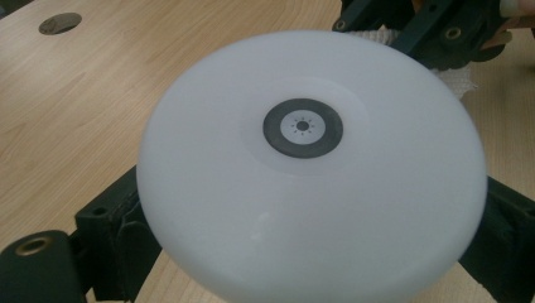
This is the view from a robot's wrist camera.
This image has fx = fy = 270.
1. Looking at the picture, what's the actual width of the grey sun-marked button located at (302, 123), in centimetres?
1.1 cm
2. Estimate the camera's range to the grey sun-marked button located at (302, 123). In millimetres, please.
68 mm
